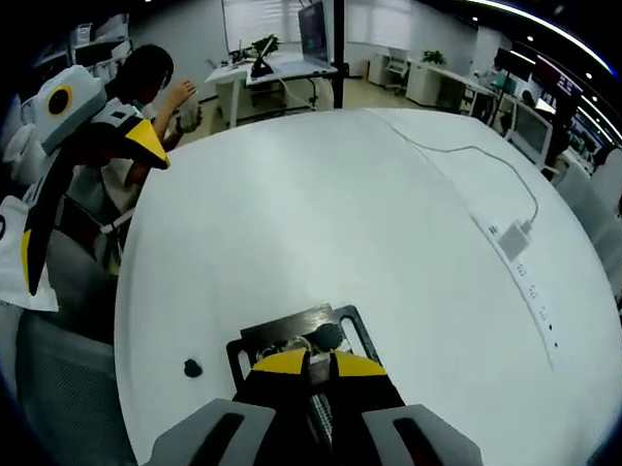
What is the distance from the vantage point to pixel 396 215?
0.959 feet

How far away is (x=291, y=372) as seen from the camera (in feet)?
0.268

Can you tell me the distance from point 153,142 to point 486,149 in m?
0.750

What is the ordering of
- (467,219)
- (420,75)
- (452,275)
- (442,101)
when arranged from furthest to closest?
(442,101) → (420,75) → (467,219) → (452,275)

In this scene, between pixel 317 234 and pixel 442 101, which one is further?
pixel 442 101

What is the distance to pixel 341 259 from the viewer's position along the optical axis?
0.820 ft

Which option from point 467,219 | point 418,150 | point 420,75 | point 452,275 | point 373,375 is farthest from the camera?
point 420,75

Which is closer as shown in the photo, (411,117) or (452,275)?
(452,275)

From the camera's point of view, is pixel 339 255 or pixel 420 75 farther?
pixel 420 75

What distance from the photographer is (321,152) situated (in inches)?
15.60

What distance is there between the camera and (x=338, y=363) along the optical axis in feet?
0.299

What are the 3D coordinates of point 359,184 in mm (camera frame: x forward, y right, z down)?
(334, 75, -77)

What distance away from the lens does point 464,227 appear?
10.93 inches

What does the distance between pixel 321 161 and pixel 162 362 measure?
384 millimetres

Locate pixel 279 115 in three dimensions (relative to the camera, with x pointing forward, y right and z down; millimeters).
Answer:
(2351, -380, -1424)

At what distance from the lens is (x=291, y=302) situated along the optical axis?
219mm

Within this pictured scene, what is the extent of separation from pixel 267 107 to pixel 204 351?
2.942 m

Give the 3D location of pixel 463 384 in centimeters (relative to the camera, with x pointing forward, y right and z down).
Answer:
(14.6, 16.1, 15.7)

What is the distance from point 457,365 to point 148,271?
1.325ft

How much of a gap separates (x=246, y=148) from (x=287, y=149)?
0.301 feet

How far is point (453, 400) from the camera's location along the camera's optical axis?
0.138m

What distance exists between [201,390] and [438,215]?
1.248 feet

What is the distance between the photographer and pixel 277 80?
1.673ft
